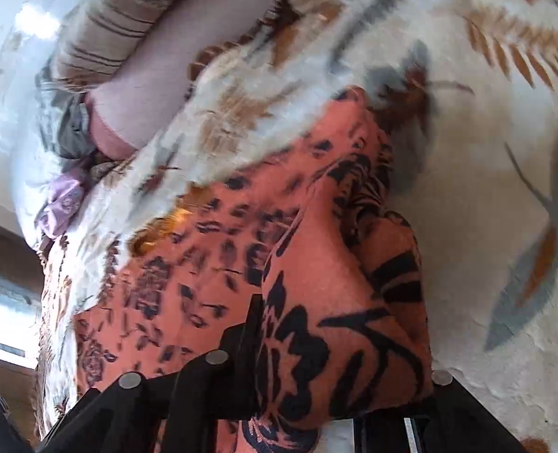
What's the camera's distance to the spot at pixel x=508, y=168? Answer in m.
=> 0.140 m
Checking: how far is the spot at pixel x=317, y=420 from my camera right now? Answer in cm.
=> 5.6 cm
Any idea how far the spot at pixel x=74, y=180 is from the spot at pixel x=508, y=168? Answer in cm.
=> 77.8 cm
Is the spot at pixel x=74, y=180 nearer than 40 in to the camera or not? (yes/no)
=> Yes
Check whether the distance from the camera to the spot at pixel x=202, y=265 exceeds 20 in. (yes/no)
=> No
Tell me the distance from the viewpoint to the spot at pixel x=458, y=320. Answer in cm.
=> 13.1 cm
